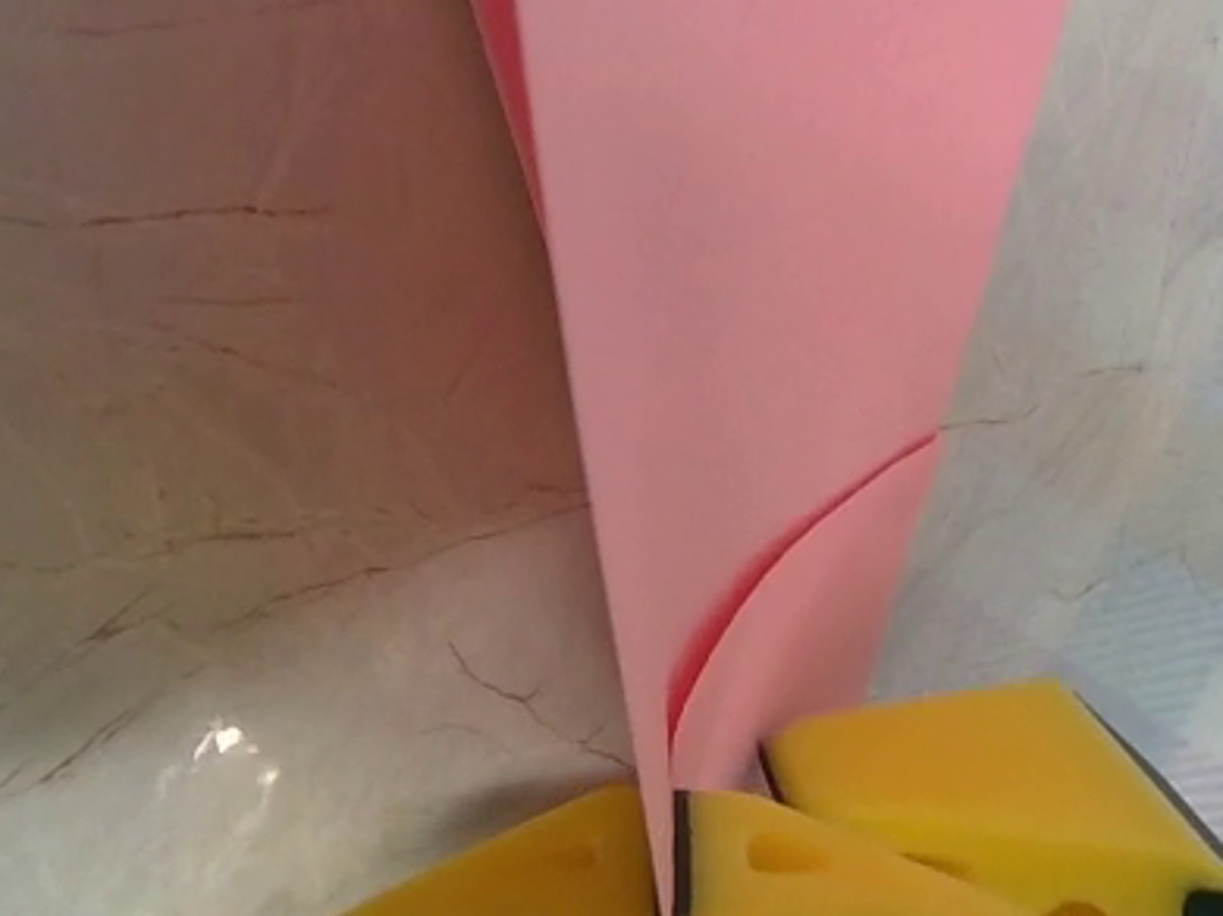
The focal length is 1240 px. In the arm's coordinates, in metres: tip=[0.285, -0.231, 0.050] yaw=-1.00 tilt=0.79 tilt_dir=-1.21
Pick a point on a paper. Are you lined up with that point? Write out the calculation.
Paper: at (776, 108)
Spot straight below the gripper: (416, 635)
Error right in the image ≈ 0.045 m
Error up in the image ≈ 0.039 m
Image right, in the arm's axes = (cos(yaw), sin(yaw)) = (cos(-1.00), sin(-1.00)) = (0.540, -0.841)
Image up, in the arm's axes = (-sin(yaw), cos(yaw)) = (0.841, 0.540)
Move = error right · image right + error up · image up = 0.045 · (0.540, -0.841) + 0.039 · (0.841, 0.540) = (0.057, -0.017) m
New position = tip + move = (0.285, -0.231) + (0.057, -0.017) = (0.342, -0.248) m
Length of the move = √(0.057² + (-0.017)²) = 0.059 m
Lined up (within 0.02 m)? 0.059 ≥ 0.02, so no
